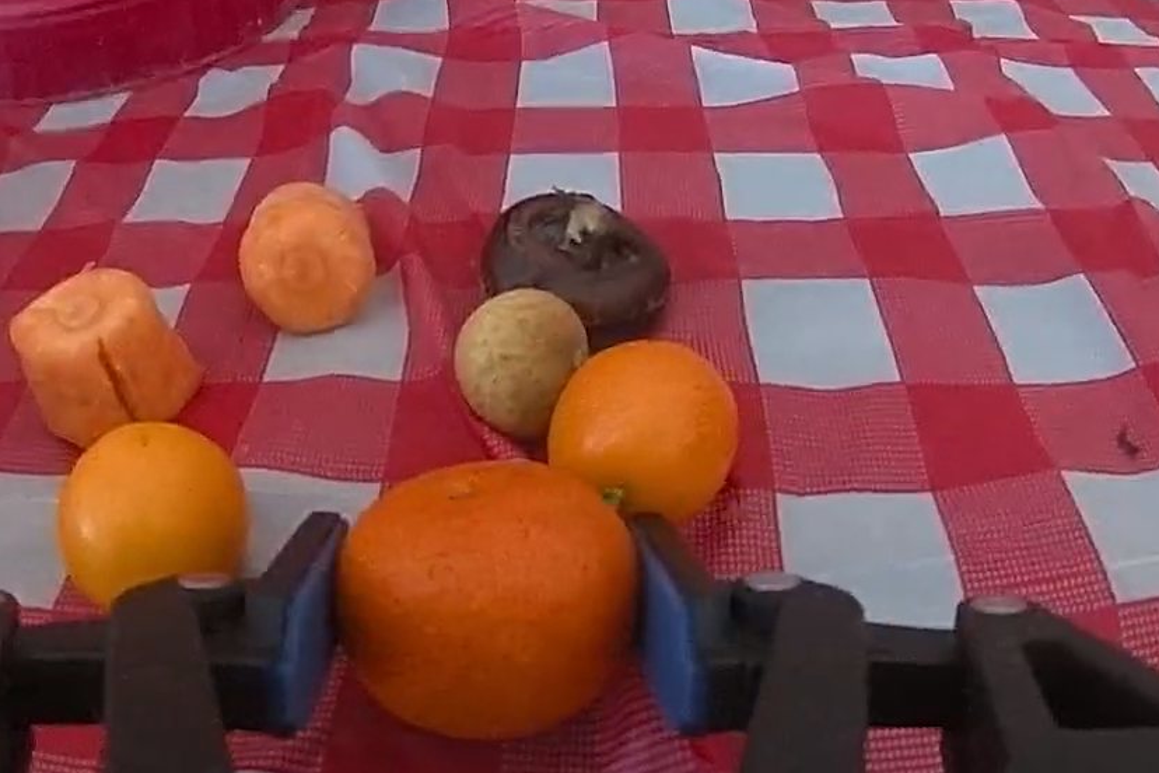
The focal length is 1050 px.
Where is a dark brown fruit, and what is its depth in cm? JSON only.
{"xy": [578, 262], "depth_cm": 20.8}
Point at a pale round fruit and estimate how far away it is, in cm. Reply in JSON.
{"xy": [521, 360], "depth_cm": 18.6}
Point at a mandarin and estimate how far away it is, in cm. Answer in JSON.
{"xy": [487, 600], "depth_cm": 11.3}
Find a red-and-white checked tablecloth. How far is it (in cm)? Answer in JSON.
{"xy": [1142, 251], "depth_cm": 22.7}
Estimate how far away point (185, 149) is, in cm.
30.4
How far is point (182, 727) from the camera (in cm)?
6.8
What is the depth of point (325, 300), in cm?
22.0
